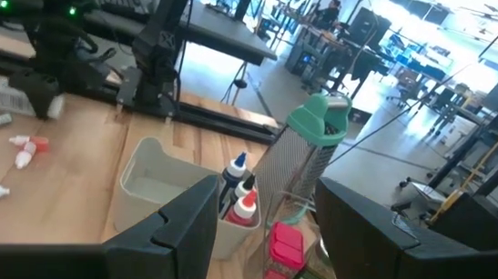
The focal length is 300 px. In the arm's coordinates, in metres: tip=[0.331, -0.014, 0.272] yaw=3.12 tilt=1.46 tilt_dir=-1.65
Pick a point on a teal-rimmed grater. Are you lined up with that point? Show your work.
Teal-rimmed grater: at (290, 166)
Spot straight below the gripper: below the picture
Gap right in the picture ≈ 0.144 m
Gap up in the picture ≈ 0.328 m
Picture right, in the arm's axes = (cos(yaw), sin(yaw)) = (cos(3.12), sin(3.12)) = (-1.000, 0.022)
Picture up, in the arm's axes = (-sin(yaw), cos(yaw)) = (-0.022, -1.000)
Move = gap right · picture right + gap up · picture up = 0.144 · (-1.000, 0.022) + 0.328 · (-0.022, -1.000) = (-0.151, -0.325) m
Goal = tip + move = (0.331, -0.014) + (-0.151, -0.325) = (0.180, -0.339) m
Distance to move = √((-0.151)² + (-0.325)²) = 0.358 m
Lined up (within 0.02 m)? 0.358 ≥ 0.02, so no
